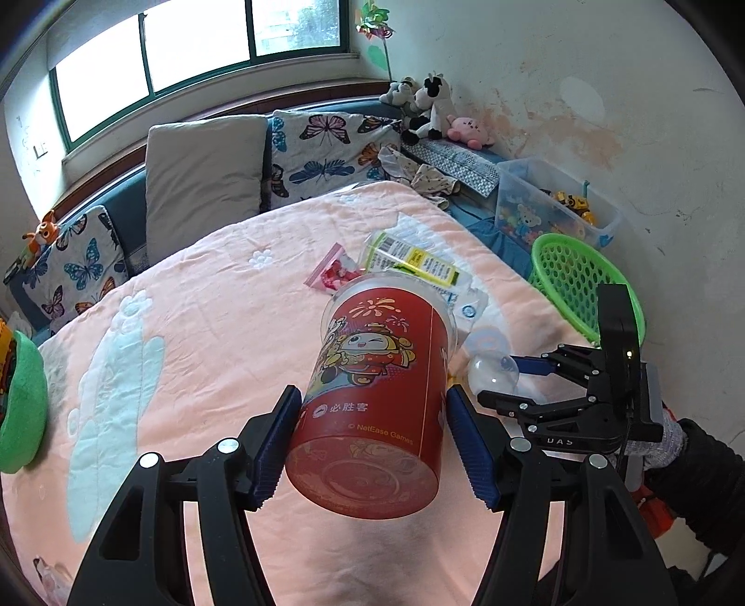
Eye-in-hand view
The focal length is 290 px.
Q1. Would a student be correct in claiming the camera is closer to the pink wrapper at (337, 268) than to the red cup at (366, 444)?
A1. no

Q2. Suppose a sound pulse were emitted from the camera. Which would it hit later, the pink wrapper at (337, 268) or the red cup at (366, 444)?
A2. the pink wrapper

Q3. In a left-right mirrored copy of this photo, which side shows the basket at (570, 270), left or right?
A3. left

